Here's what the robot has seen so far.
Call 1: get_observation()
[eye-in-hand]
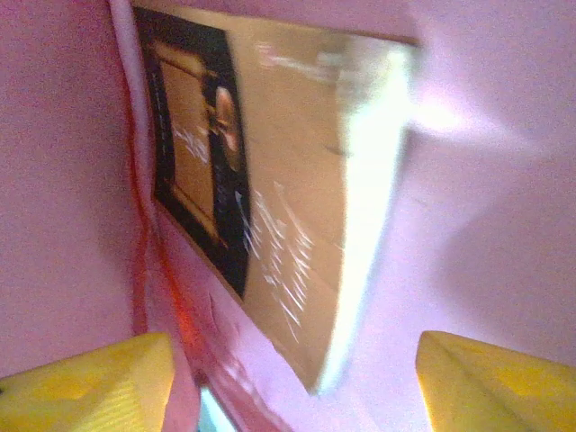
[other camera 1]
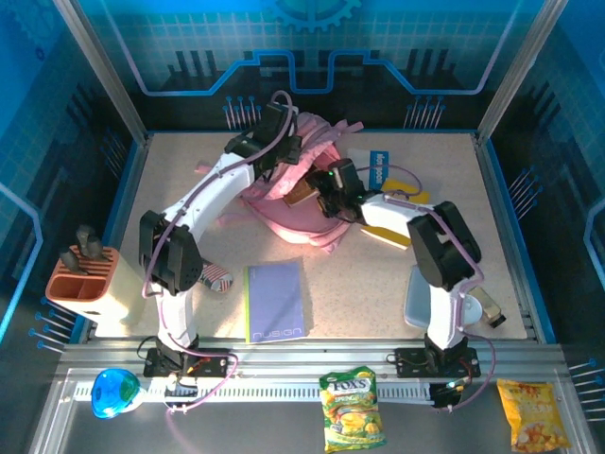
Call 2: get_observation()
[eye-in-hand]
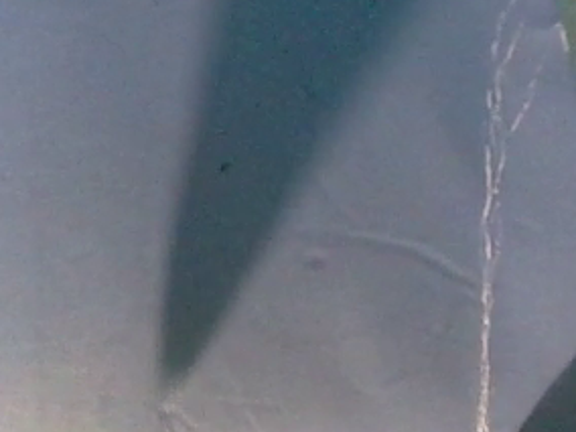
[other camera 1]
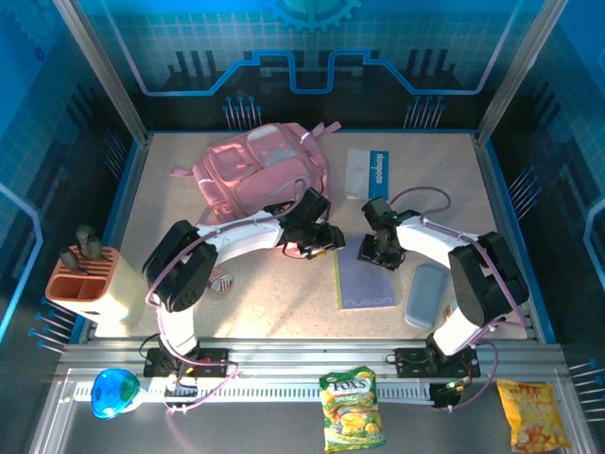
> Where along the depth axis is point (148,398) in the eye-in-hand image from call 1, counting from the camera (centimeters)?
8.0 cm
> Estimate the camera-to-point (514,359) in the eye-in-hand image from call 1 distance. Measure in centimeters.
7.3 cm
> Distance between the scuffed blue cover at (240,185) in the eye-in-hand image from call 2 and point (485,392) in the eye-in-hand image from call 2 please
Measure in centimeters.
3.7 cm
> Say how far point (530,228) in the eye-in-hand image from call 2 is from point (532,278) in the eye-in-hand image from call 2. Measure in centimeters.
0.6 cm
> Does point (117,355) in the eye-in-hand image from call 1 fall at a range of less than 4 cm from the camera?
nope
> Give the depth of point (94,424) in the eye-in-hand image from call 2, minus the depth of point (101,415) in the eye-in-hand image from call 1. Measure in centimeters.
4.0 cm
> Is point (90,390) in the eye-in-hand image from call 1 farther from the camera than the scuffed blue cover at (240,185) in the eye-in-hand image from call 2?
nope
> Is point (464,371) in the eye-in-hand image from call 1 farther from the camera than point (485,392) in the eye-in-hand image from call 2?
nope
